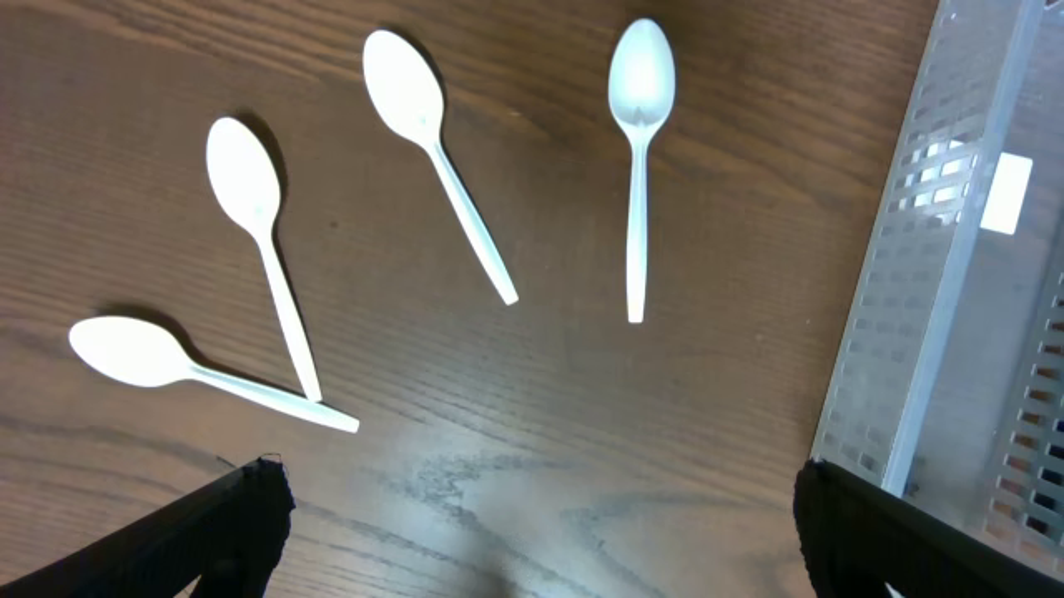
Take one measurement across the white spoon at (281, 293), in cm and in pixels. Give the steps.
Actual span: about 17.0 cm
Endpoints: (223, 119), (317, 401)
Span in pixels = sqrt((317 - 223)^2 + (401 - 119)^2) = 297 px
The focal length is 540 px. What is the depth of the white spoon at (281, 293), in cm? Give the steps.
Depth = focal length * actual span / span in pixels = 540 * 17.0 / 297 = 30.9 cm
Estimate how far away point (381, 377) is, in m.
0.32
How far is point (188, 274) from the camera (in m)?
0.32
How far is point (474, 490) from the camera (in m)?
0.32
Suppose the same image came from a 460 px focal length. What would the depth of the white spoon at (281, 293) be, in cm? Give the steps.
Depth = focal length * actual span / span in pixels = 460 * 17.0 / 297 = 26.3 cm
